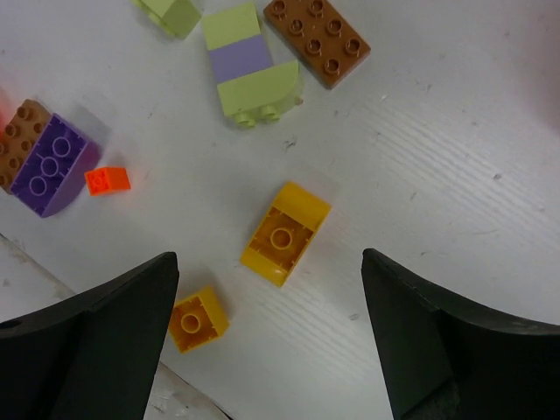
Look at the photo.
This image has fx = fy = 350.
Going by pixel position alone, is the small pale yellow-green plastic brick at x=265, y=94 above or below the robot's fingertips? Above.
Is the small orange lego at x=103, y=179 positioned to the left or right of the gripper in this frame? Left.
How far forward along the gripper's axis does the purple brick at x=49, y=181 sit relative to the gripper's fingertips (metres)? 0.083 metres.
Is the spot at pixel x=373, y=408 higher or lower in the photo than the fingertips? Lower.
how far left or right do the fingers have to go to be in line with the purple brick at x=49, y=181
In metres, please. 0.150 metres to the left.
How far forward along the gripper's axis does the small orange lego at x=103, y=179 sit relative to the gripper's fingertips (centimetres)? 7.9 centimetres.
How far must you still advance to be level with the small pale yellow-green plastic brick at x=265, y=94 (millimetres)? 93 millimetres.
